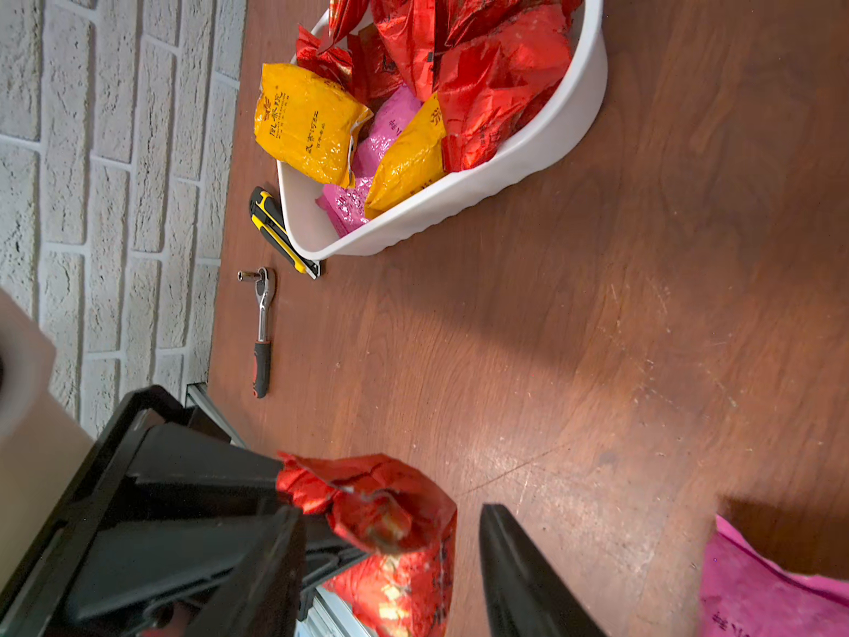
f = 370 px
The fingertips lie closer to one of the yellow packet @ (312, 116) and the red packet @ (500, 78): the red packet.
Counting only the direction the gripper points, the pink packet @ (766, 608) is ahead of the jaw tips by 1.6cm.
Lining the jaws up with the pink packet @ (766, 608) requires a translation of 13.7cm to the right and 6.2cm down.
